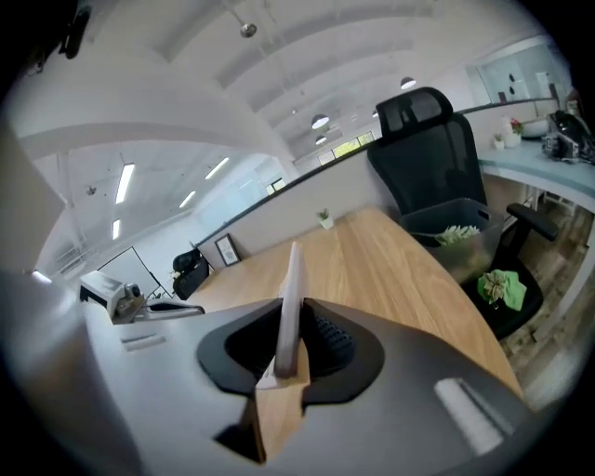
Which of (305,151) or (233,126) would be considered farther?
(305,151)

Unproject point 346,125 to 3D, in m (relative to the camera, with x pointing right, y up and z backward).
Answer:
(2.016, 4.511, -4.800)

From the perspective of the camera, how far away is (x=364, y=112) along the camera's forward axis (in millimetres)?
4377

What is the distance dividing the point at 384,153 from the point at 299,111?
206.19 inches

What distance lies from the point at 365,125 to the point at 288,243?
669.2cm

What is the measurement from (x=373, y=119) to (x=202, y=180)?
736.4 cm

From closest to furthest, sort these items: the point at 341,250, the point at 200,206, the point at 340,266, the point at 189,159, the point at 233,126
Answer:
the point at 340,266
the point at 341,250
the point at 233,126
the point at 189,159
the point at 200,206

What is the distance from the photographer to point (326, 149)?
5498 millimetres

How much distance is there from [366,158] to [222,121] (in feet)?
8.177

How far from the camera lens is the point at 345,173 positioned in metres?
0.607

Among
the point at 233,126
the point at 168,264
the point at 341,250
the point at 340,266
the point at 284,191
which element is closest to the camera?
the point at 340,266

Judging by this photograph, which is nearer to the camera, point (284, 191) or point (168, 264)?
point (284, 191)

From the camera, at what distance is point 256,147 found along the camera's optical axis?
2779mm

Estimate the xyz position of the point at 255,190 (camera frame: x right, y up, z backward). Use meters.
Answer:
(-1.590, 1.638, -5.020)

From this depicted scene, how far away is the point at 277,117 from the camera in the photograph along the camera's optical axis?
12.683 feet

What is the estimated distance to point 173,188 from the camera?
401.1 cm

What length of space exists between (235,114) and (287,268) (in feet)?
10.975

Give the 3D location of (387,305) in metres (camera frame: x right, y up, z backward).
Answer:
(0.159, -0.128, -0.210)

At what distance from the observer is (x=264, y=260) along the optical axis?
691 mm

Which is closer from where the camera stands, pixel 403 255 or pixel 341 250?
pixel 403 255

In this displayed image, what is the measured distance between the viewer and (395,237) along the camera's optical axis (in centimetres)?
34.3

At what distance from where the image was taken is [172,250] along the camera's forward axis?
4.609 m

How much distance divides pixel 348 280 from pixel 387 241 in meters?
0.161
